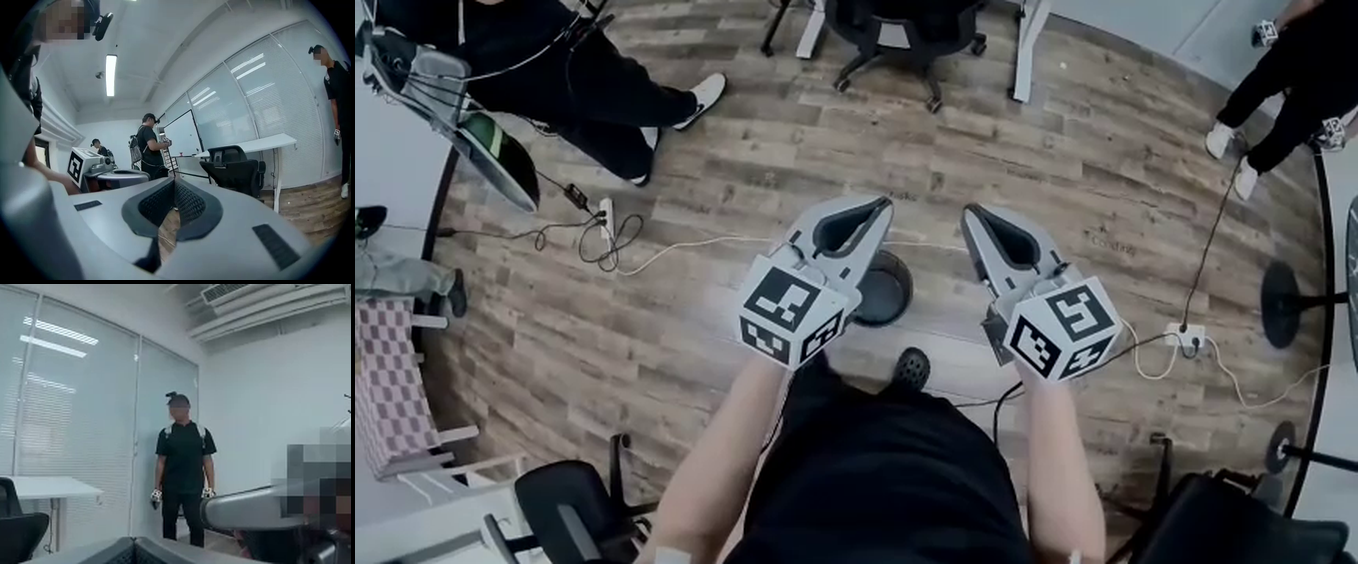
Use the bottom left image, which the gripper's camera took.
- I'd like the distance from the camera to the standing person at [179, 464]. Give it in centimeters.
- The camera is 183.3 centimeters from the standing person at [179, 464].
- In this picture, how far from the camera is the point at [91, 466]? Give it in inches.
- It's about 62.8 inches away.
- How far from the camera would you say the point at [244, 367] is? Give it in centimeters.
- Somewhere near 269.1 centimeters.
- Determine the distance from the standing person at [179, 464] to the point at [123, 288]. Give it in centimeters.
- Somewhere around 189.5 centimeters.
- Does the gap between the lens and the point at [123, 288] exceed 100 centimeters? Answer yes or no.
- Yes.
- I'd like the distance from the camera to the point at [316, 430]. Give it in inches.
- Roughly 81.7 inches.
